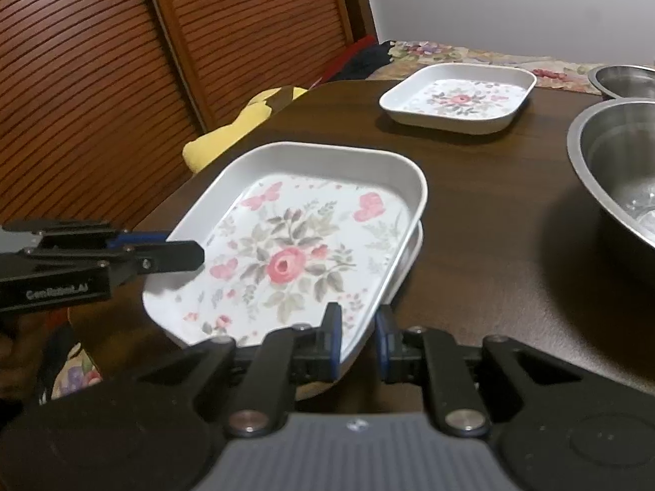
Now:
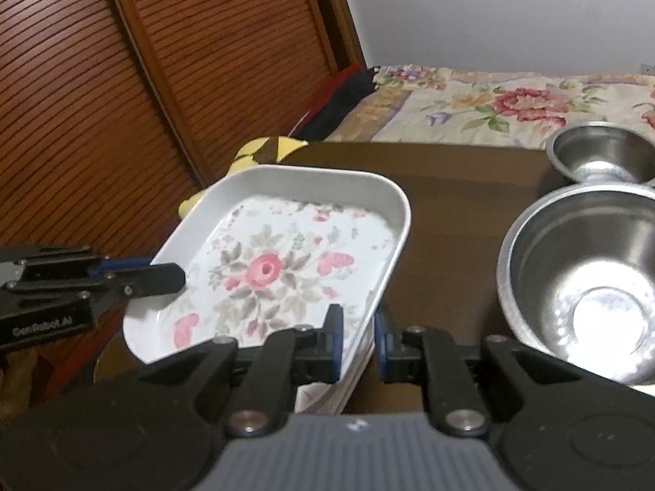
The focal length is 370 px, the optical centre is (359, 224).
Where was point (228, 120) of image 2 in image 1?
[240, 77]
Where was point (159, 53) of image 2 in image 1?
[175, 1]
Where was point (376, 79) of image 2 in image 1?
[391, 52]
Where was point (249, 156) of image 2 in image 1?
[261, 101]
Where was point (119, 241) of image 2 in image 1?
[117, 190]
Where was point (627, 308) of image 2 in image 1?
out of view
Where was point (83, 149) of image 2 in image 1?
[88, 91]
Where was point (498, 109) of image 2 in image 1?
hidden
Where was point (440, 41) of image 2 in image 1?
[455, 25]
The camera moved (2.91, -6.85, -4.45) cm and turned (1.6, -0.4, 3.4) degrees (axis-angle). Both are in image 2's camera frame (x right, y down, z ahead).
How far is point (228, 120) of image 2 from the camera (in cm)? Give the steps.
In image 1: (240, 77)
Lens distortion: too large to triangulate
Estimated depth ≈ 102.3 cm
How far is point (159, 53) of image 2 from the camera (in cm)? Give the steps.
In image 1: (175, 1)
Lens distortion: too large to triangulate
Estimated depth ≈ 77.7 cm
